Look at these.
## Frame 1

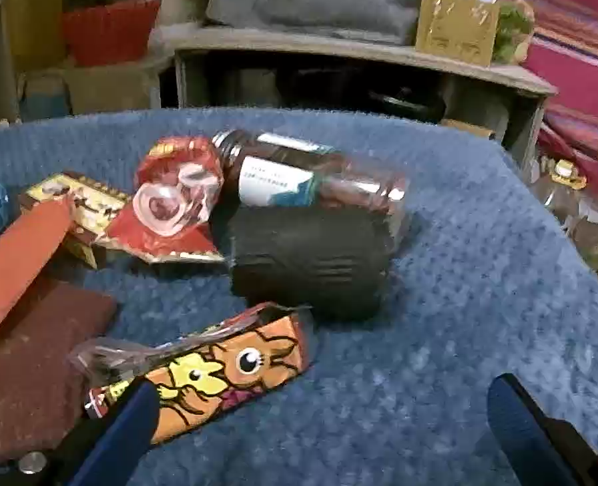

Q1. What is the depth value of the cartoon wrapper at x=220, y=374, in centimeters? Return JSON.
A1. {"result_cm": 16.5}

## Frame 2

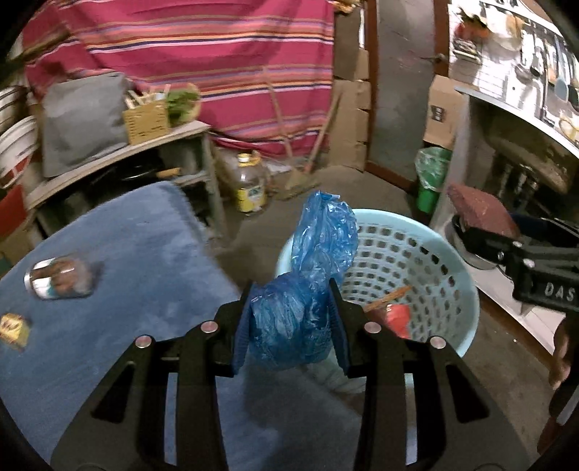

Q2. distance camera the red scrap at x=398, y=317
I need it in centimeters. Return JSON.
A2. {"result_cm": 30.2}

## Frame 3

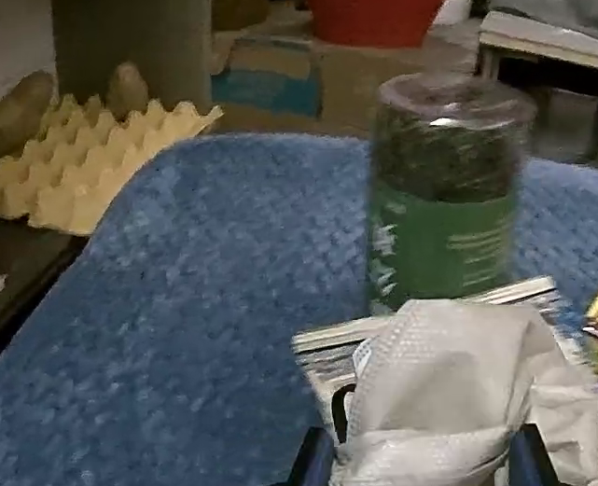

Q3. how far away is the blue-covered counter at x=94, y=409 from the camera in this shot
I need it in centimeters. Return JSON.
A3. {"result_cm": 23.4}

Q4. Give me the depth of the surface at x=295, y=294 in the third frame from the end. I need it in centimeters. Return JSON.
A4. {"result_cm": 18.4}

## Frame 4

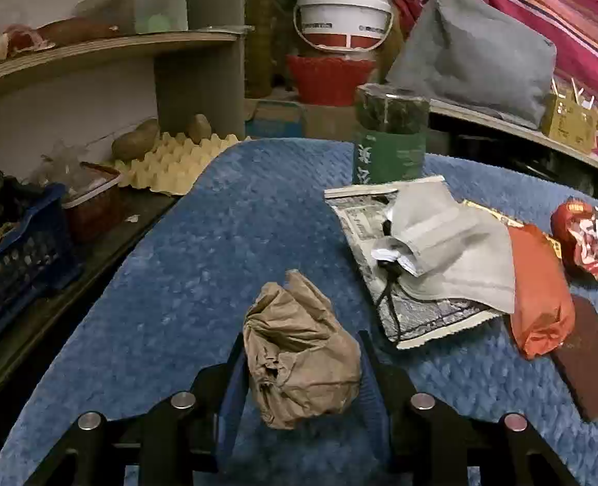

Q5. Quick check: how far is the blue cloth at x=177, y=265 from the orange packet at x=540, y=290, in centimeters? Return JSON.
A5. {"result_cm": 27.3}

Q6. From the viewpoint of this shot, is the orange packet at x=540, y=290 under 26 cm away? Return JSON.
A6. {"result": true}

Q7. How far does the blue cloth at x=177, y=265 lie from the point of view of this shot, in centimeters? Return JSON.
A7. {"result_cm": 23.6}

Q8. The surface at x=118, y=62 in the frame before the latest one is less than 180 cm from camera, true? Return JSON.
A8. {"result": true}

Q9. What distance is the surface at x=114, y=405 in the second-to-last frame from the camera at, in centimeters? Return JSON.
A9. {"result_cm": 23.5}

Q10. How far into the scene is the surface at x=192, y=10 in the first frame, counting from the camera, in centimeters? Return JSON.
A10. {"result_cm": 88.7}

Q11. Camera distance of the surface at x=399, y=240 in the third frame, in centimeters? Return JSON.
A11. {"result_cm": 20.0}

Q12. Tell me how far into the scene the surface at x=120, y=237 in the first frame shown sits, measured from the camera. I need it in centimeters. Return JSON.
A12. {"result_cm": 23.0}

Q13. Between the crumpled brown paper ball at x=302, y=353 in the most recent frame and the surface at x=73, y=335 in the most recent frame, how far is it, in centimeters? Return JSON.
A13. {"result_cm": 18.2}

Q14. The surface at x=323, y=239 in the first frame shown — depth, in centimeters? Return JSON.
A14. {"result_cm": 18.5}

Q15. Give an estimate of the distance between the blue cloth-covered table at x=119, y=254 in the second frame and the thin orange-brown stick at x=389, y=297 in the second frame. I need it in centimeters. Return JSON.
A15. {"result_cm": 42.0}

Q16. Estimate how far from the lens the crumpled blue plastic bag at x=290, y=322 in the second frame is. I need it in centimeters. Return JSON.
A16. {"result_cm": 9.5}

